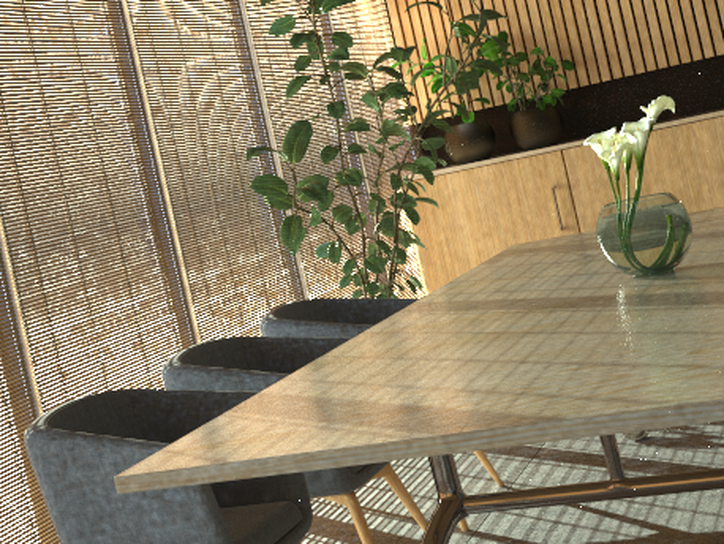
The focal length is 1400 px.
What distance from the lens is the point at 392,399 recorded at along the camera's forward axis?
10.8ft

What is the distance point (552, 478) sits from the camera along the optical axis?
608 cm

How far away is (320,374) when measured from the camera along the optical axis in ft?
12.9

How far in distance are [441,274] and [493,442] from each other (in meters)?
7.50

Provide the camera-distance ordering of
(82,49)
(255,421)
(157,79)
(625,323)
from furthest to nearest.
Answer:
(157,79)
(82,49)
(625,323)
(255,421)

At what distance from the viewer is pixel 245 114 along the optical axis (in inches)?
309

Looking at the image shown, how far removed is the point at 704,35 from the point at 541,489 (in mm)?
7128

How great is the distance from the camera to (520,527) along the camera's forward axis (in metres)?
5.46

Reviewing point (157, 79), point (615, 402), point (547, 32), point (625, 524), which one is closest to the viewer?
point (615, 402)

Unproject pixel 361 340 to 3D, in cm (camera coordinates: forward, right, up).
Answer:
(444, -1, -21)

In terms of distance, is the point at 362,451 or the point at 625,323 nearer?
the point at 362,451

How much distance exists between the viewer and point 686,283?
13.8ft

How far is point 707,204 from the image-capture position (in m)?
9.60

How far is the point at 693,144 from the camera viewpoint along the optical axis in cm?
957

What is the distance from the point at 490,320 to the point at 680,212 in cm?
71

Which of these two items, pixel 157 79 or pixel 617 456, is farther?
pixel 157 79

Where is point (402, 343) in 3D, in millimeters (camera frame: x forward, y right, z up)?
(4181, 115, -208)

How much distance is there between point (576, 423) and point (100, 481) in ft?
5.57

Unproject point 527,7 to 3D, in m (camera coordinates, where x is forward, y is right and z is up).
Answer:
(10.43, 1.22, 1.96)

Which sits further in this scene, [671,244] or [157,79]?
[157,79]

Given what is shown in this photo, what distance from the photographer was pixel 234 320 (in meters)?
7.26

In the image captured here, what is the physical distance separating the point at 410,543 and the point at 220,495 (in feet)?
4.22

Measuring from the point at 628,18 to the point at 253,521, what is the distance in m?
6.87
